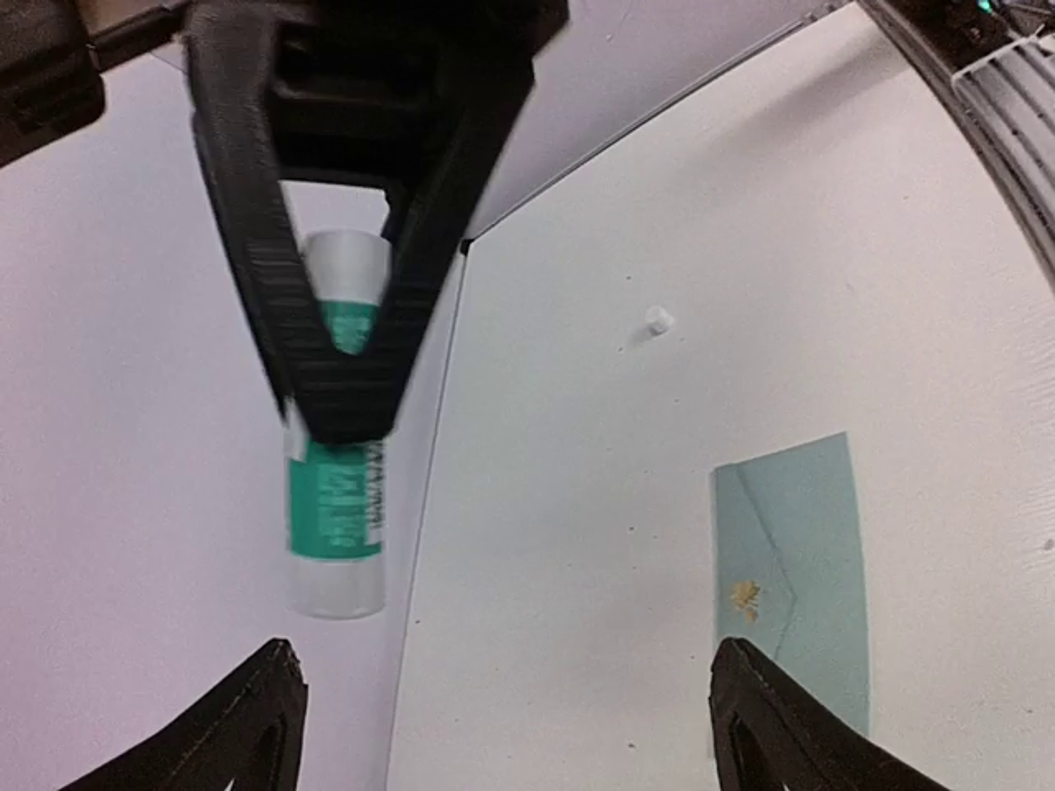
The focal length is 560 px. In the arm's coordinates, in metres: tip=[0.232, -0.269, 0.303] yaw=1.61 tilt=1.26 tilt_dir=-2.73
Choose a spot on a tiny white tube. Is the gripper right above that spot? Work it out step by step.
Tiny white tube: at (342, 524)
Going straight down, the gripper lands at: (886, 677)
Error right in the image ≈ -0.010 m
Error up in the image ≈ 0.023 m
Image right, in the arm's axes = (cos(yaw), sin(yaw)) = (cos(1.61), sin(1.61)) = (-0.039, 0.999)
Image up, in the arm's axes = (-sin(yaw), cos(yaw)) = (-0.999, -0.039)
Move = error right · image right + error up · image up = -0.010 · (-0.039, 0.999) + 0.023 · (-0.999, -0.039) = (-0.023, -0.011) m
Target = tip + move = (0.232, -0.269) + (-0.023, -0.011) = (0.209, -0.280) m
Distance to move = √((-0.023)² + (-0.011)²) = 0.025 m
Lined up (within 0.02 m)? 0.025 ≥ 0.02, so no
